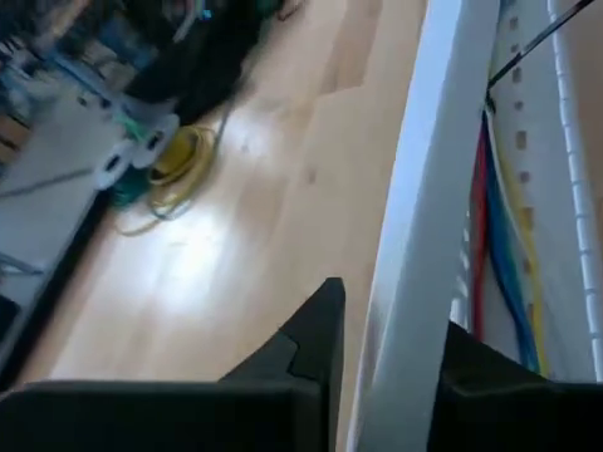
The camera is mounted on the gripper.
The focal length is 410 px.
* **camera-to-pixel 182,59 distance:** 48.8 centimetres
* **closer: pixel 65,112 or pixel 396,132:** pixel 396,132
* **pixel 302,353 distance from lens:** 6.6 centimetres
* **camera proximity pixel 293,353 vs pixel 52,113:** pixel 293,353
